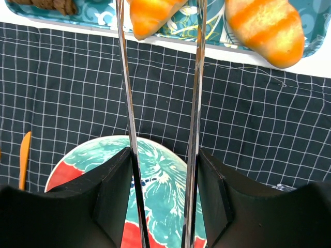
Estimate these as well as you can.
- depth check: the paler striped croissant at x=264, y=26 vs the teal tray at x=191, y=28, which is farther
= teal tray
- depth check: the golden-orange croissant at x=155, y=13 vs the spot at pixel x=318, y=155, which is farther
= spot at pixel x=318, y=155
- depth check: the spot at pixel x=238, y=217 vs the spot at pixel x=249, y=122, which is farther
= spot at pixel x=249, y=122
